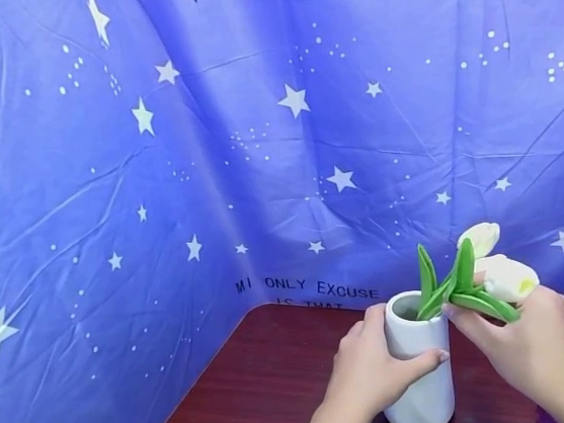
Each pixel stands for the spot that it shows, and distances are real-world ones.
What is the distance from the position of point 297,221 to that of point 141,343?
306 mm

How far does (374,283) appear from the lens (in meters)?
0.785

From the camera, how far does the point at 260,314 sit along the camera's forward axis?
0.884m

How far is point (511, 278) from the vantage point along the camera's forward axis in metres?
0.293

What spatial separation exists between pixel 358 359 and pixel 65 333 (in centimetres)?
27.8

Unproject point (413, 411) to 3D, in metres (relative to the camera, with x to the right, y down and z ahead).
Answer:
(0.154, 0.266, 0.530)

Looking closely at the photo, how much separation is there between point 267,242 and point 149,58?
13.16 inches

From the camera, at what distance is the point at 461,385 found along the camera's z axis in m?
0.632

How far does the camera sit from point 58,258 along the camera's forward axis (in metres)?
0.473

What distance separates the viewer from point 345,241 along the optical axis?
2.510 feet

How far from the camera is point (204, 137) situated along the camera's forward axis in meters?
0.724

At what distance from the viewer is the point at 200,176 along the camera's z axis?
2.461ft

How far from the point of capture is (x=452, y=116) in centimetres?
58.9

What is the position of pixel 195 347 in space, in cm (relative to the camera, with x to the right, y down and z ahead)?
(-12.7, 22.5, 72.4)

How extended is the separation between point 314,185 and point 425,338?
0.337m

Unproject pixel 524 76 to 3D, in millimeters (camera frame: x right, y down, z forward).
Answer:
(279, -176, 537)

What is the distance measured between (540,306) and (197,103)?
20.89 inches
